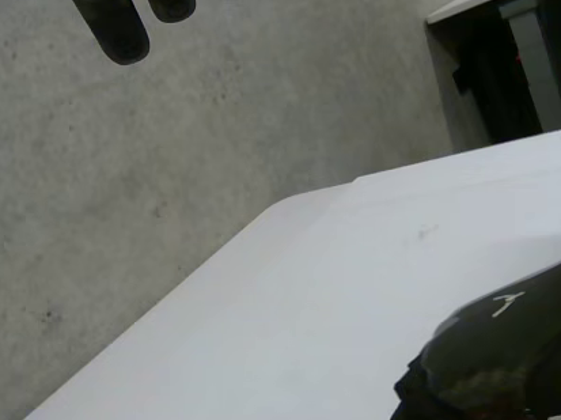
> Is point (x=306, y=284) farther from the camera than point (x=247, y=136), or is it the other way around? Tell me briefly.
Looks like point (x=247, y=136).
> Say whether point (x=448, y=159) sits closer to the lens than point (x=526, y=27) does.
Yep.
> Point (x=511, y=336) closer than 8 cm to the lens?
Nope.
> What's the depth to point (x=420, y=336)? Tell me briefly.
About 40.8 cm from the camera.
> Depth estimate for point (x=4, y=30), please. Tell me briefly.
Looks like 66.9 cm.
